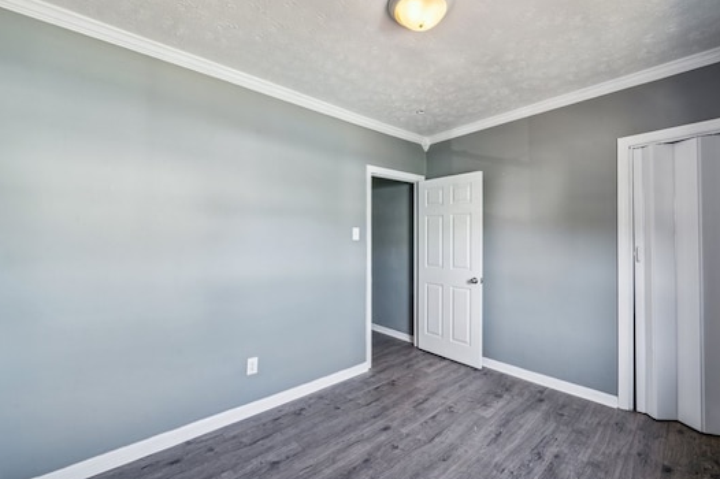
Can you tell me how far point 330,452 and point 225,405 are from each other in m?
0.84

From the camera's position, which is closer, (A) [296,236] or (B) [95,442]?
(B) [95,442]

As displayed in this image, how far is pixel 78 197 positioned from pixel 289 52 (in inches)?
58.9

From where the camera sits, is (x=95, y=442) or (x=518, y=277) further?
(x=518, y=277)

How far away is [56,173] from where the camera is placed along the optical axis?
177 cm

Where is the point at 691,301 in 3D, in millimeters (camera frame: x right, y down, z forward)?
(2285, 421, 2147)

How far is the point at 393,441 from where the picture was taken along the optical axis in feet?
7.17

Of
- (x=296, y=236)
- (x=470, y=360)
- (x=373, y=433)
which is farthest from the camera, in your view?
(x=470, y=360)

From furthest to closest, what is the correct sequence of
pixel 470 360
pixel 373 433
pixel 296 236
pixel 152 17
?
pixel 470 360 > pixel 296 236 > pixel 373 433 > pixel 152 17

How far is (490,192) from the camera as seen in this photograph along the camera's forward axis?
318 centimetres

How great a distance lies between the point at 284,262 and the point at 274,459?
130 cm

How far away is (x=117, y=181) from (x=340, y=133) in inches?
69.4

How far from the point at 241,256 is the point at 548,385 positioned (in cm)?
282

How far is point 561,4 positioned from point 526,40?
0.99ft

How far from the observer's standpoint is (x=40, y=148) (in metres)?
1.73

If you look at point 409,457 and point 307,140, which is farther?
point 307,140

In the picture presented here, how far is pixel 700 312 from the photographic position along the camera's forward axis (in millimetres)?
2116

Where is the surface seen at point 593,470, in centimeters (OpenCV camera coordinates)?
(135, 132, 188)

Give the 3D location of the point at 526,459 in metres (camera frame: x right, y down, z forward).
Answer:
(1.02, 1.33, 1.99)

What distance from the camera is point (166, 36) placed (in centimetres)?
191

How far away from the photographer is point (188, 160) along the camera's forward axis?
85.3 inches

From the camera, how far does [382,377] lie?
3.12 m

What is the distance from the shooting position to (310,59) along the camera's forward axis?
212 cm
